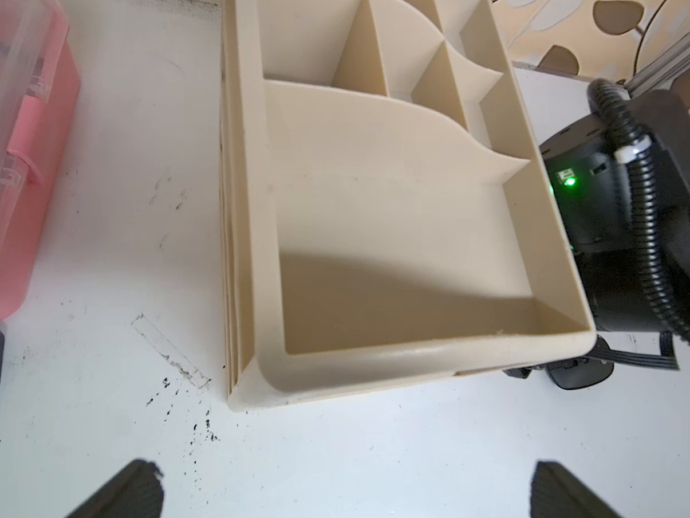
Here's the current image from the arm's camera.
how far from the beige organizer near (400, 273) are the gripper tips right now The gap from the gripper tips to the beige organizer is around 0.102 m.
